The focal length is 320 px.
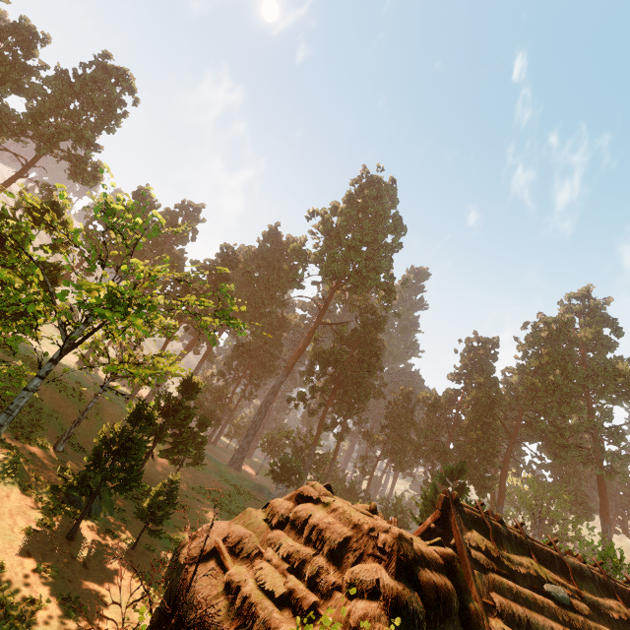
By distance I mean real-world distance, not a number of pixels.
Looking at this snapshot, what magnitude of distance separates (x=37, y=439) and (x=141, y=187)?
34381 mm

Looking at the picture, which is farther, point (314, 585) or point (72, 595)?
point (72, 595)

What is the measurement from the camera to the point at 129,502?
2022 centimetres

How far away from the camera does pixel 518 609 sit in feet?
32.5

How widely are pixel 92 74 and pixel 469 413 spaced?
6355 centimetres

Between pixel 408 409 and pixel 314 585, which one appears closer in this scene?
pixel 314 585

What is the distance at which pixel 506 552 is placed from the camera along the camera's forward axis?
1183cm

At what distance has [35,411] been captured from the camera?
23.6 meters

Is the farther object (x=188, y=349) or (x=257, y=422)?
(x=188, y=349)

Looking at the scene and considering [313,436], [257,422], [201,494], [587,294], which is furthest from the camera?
[587,294]

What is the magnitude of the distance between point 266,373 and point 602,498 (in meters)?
53.5

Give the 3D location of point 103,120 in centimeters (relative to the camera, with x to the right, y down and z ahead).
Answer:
(-2346, -2160, 3500)

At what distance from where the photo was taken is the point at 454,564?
7895mm

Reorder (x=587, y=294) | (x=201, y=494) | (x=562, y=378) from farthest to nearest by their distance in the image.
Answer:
(x=587, y=294) > (x=562, y=378) > (x=201, y=494)

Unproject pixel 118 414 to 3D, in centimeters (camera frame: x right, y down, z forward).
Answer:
(-1961, 998, 3145)

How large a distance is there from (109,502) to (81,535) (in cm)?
371

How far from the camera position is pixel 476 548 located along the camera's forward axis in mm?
11359

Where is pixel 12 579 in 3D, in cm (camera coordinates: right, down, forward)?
(-989, 864, 1030)

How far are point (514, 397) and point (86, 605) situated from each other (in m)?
59.4

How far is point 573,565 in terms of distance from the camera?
41.7 feet

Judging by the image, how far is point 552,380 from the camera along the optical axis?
46.1 meters

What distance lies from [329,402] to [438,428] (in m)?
24.7

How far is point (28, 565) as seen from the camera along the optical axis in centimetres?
1121
